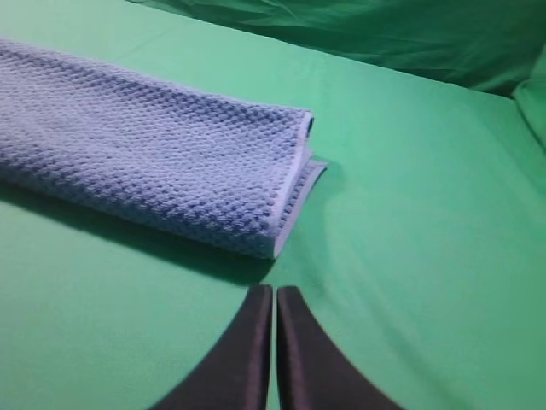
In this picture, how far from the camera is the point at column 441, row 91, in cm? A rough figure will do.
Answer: 61cm
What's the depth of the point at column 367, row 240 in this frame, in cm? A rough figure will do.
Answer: 34cm
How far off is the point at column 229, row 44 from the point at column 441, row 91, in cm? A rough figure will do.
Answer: 32cm
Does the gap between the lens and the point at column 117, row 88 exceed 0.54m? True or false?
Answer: false
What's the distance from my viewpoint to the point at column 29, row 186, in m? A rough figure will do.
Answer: 0.31m
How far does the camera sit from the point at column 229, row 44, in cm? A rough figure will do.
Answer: 63cm
